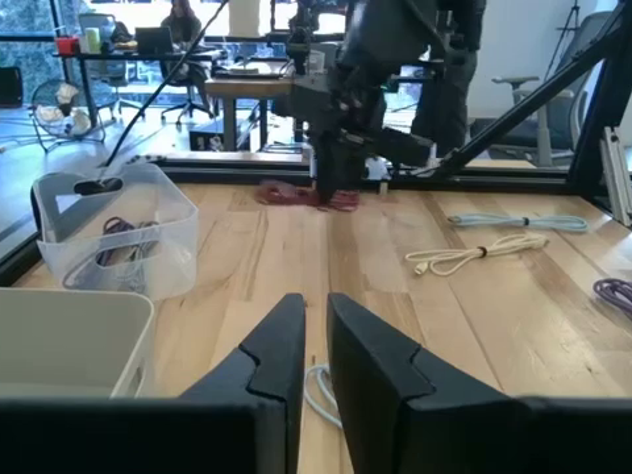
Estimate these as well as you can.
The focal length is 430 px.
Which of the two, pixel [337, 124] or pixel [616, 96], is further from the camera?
pixel [616, 96]

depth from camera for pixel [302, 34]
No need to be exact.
1806 mm

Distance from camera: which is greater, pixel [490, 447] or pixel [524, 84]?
pixel [524, 84]

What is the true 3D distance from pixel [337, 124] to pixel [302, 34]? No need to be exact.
1563 mm

